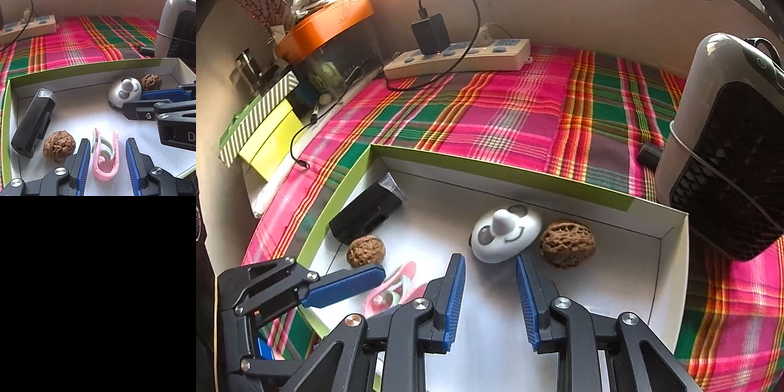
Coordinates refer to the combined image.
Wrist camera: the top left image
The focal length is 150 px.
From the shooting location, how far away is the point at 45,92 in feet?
0.479

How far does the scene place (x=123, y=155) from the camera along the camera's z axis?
5.34 inches

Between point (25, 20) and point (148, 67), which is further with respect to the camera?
point (25, 20)

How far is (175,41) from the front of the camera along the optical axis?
0.659 feet

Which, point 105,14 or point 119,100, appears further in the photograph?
point 105,14

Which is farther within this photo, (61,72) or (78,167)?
(61,72)

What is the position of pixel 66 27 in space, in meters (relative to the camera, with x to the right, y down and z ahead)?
(-0.080, -0.175, 0.337)

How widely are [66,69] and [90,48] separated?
0.120 metres

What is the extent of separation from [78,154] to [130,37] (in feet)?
1.000

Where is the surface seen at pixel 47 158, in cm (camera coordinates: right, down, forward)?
(-4.4, 5.0, 11.5)

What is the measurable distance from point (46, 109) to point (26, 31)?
244 millimetres

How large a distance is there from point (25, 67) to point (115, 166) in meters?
0.199

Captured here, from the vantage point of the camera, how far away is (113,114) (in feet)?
0.548

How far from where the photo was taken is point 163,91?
14.5cm

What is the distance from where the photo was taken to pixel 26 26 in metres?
0.259

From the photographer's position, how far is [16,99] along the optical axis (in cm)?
16.1

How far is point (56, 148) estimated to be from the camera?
112 millimetres
